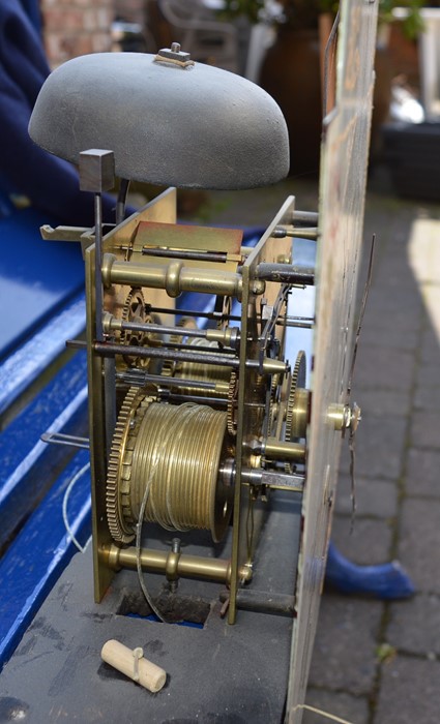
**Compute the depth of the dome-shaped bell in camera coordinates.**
0.57 m

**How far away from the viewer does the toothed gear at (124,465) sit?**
0.58 m

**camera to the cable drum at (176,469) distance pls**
0.58 m

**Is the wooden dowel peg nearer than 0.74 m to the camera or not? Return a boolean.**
true

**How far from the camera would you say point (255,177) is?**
0.59 m

